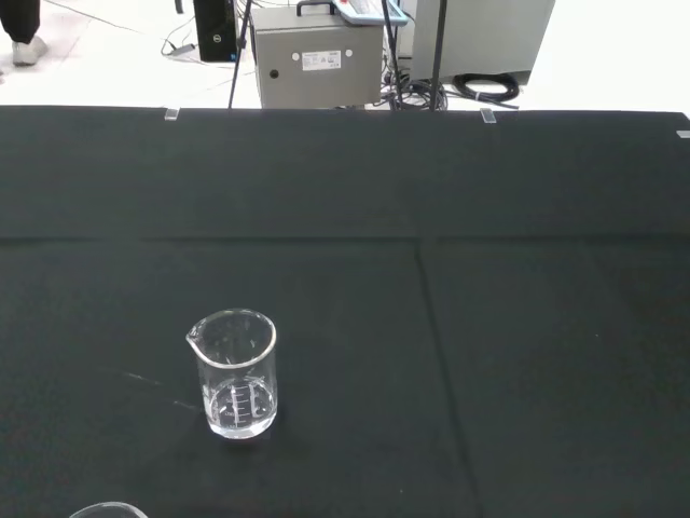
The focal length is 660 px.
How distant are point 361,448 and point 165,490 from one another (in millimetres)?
165

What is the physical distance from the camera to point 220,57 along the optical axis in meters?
2.620

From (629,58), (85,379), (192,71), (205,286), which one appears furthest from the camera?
(192,71)

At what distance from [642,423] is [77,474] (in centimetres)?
49.6

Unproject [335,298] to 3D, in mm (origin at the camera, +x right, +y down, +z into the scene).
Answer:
(-13, 42, 719)

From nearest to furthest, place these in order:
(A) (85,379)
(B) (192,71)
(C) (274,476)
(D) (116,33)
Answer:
1. (C) (274,476)
2. (A) (85,379)
3. (B) (192,71)
4. (D) (116,33)

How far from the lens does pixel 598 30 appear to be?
2.449 metres

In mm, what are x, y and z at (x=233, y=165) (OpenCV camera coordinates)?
(-159, -132, 918)

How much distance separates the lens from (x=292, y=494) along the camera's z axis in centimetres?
53.8

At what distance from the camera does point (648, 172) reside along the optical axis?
0.948 m

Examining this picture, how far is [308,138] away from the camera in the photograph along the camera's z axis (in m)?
0.987

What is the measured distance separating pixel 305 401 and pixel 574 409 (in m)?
0.250

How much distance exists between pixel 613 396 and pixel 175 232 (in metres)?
0.517

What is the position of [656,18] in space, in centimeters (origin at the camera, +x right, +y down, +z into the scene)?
(108.1, -84.8, 233.2)

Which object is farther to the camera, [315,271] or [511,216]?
[511,216]

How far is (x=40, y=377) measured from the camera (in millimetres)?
622

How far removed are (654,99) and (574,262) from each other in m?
1.894

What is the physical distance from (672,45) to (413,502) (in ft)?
7.489

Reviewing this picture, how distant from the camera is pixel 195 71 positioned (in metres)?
2.723

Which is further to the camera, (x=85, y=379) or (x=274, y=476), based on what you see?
(x=85, y=379)

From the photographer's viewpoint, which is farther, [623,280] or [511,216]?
[511,216]

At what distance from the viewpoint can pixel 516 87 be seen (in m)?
2.564

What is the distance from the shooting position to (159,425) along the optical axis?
58.4cm
